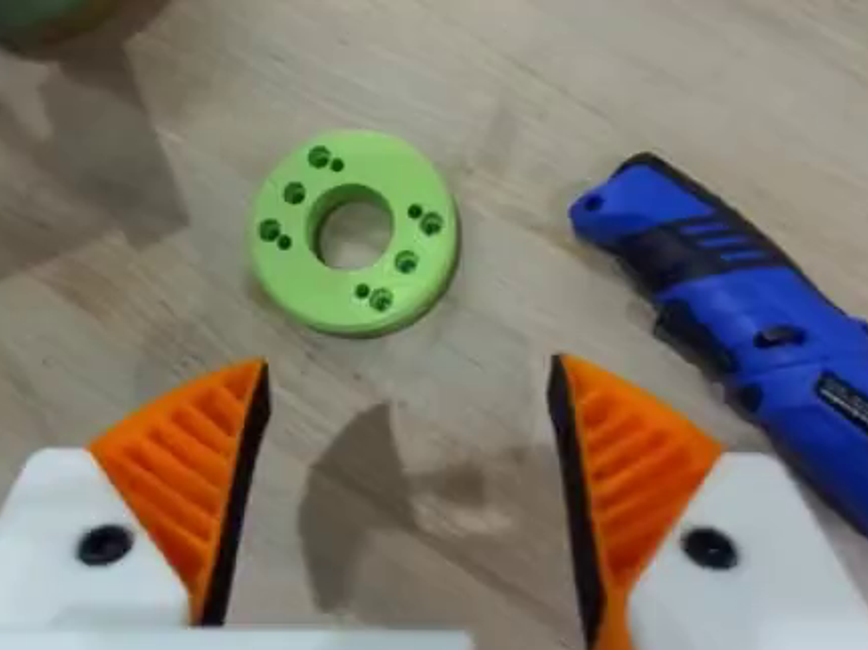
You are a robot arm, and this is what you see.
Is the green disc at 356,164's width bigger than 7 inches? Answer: No
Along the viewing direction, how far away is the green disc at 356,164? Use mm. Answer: 315
